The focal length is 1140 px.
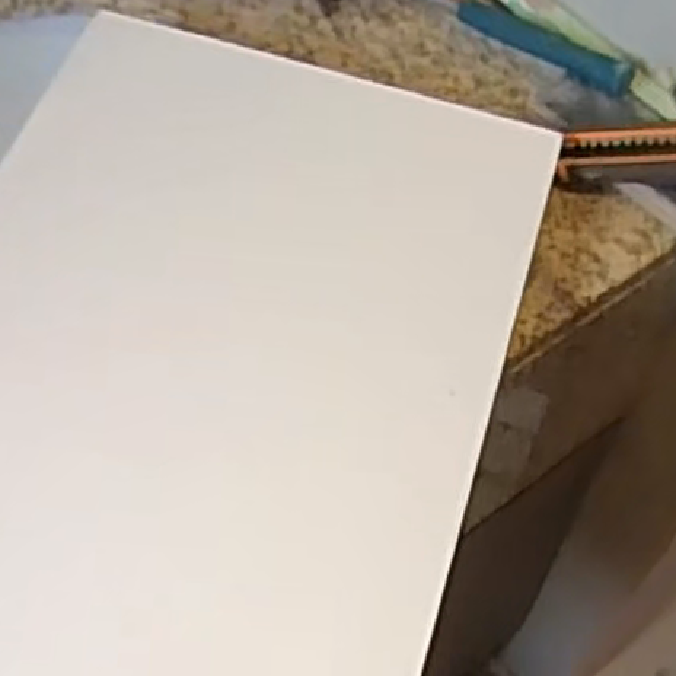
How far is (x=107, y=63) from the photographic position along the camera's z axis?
0.743 m

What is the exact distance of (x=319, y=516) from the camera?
22.42 inches

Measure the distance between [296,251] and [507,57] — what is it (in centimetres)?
24.3

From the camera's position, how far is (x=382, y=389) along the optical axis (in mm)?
614

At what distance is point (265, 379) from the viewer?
0.625 meters

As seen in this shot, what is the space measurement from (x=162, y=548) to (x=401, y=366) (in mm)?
162

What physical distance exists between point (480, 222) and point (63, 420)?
270 mm

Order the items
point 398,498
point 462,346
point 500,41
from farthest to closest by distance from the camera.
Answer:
point 500,41 > point 462,346 > point 398,498

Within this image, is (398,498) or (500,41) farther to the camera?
(500,41)

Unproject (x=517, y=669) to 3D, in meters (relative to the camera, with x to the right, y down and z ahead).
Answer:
(0.240, 0.442, 1.469)

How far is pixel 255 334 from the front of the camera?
645mm

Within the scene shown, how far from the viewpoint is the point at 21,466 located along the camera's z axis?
1.887 ft

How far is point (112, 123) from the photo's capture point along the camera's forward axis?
0.718 meters

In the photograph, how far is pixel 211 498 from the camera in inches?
22.85

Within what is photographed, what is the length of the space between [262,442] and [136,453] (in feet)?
0.215

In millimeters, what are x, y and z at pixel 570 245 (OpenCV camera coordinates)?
(148, -57, 727)

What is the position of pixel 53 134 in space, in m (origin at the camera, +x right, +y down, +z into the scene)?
(-0.167, -0.118, 0.700)

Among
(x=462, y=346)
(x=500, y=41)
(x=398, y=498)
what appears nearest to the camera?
(x=398, y=498)

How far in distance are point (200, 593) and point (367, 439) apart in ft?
0.389

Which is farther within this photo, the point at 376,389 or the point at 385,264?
the point at 385,264

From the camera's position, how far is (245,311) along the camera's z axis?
65.4 cm

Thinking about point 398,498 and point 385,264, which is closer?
point 398,498

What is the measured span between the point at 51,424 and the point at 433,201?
265 millimetres
